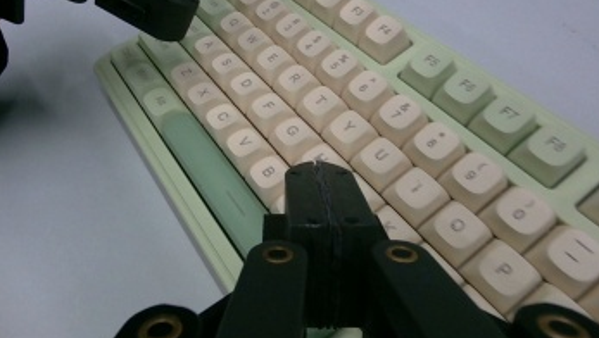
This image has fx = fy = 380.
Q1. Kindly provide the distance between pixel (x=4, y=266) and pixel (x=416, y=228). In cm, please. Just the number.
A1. 19.0

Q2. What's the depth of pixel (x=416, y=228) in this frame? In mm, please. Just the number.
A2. 137

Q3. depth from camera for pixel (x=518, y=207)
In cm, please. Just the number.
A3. 12.8

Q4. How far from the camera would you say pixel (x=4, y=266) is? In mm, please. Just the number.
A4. 173

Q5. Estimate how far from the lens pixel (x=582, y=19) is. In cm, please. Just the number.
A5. 21.8

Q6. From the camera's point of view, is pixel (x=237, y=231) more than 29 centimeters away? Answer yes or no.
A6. no

